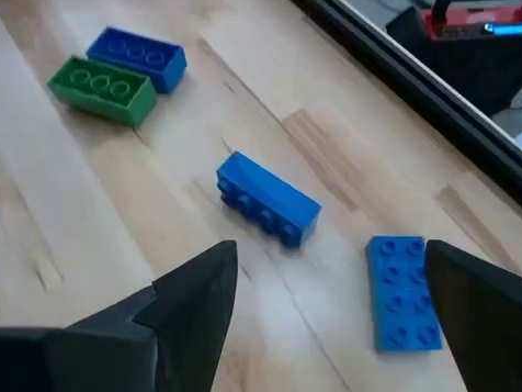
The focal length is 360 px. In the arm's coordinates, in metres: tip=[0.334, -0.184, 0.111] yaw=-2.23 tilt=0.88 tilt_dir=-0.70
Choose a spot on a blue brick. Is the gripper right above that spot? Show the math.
Blue brick: pixel (406, 324)
Spot straight below the gripper: (302, 325)
Error right in the picture ≈ 0.056 m
Error up in the picture ≈ -0.002 m
Picture right, in the arm's axes = (cos(yaw), sin(yaw)) = (cos(-2.23), sin(-2.23)) = (-0.612, -0.790)
Picture up, in the arm's axes = (-sin(yaw), cos(yaw)) = (0.790, -0.612)
Move = error right · picture right + error up · picture up = 0.056 · (-0.612, -0.790) + (-0.002) · (0.790, -0.612) = (-0.036, -0.043) m
New position = tip + move = (0.334, -0.184) + (-0.036, -0.043) = (0.298, -0.227) m
Length of the move = √((-0.036)² + (-0.043)²) = 0.056 m
Lined up (within 0.02 m)? 0.056 ≥ 0.02, so no
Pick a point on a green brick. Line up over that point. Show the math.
Green brick: pixel (106, 90)
Spot straight below the gripper: (302, 325)
Error right in the picture ≈ -0.141 m
Error up in the picture ≈ 0.151 m
Picture right, in the arm's axes = (cos(yaw), sin(yaw)) = (cos(-2.23), sin(-2.23)) = (-0.612, -0.790)
Picture up, in the arm's axes = (-sin(yaw), cos(yaw)) = (0.790, -0.612)
Move = error right · picture right + error up · picture up = -0.141 · (-0.612, -0.790) + 0.151 · (0.790, -0.612) = (0.206, 0.019) m
New position = tip + move = (0.334, -0.184) + (0.206, 0.019) = (0.540, -0.165) m
Length of the move = √(0.206² + 0.019²) = 0.207 m
Already lined up (within 0.02 m)? 0.207 ≥ 0.02, so no
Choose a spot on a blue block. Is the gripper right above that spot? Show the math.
Blue block: pixel (272, 204)
Spot straight below the gripper: (302, 325)
Error right in the picture ≈ -0.019 m
Error up in the picture ≈ 0.060 m
Picture right, in the arm's axes = (cos(yaw), sin(yaw)) = (cos(-2.23), sin(-2.23)) = (-0.612, -0.790)
Picture up, in the arm's axes = (-sin(yaw), cos(yaw)) = (0.790, -0.612)
Move = error right · picture right + error up · picture up = -0.019 · (-0.612, -0.790) + 0.060 · (0.790, -0.612) = (0.059, -0.022) m
New position = tip + move = (0.334, -0.184) + (0.059, -0.022) = (0.393, -0.206) m
Length of the move = √(0.059² + (-0.022)²) = 0.063 m
Lined up (within 0.02 m)? 0.063 ≥ 0.02, so no
